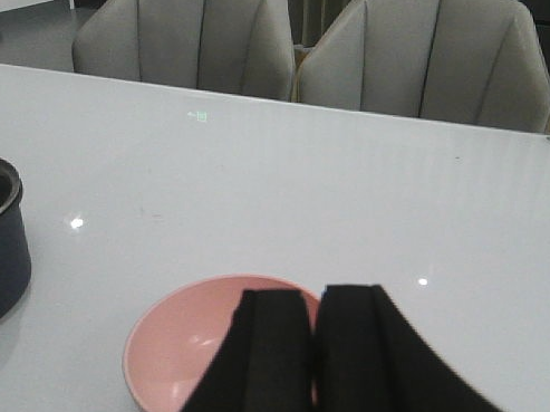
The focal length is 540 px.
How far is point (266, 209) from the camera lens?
1.915 feet

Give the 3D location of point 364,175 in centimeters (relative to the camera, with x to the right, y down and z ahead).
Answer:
(10.8, -3.6, 65.1)

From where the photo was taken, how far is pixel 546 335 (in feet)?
1.387

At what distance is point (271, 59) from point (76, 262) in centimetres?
54.1

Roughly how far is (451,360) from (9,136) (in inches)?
26.46

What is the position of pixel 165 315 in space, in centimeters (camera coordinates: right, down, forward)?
(-7.1, 7.1, 36.5)

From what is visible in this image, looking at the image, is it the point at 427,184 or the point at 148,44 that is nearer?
the point at 427,184

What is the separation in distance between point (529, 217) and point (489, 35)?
41.5 cm

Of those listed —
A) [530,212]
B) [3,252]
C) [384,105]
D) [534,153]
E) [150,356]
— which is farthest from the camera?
[384,105]

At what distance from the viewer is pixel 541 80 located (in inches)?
31.74

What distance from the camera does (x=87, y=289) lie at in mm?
477

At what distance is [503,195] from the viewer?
608mm

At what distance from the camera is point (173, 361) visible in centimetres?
35.9

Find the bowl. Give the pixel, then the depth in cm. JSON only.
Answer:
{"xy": [186, 343], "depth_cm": 37.0}

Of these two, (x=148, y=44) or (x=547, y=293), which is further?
(x=148, y=44)

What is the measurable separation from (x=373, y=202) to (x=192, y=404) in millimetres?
531

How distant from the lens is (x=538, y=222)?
0.559 meters

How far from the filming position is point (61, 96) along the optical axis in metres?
0.964
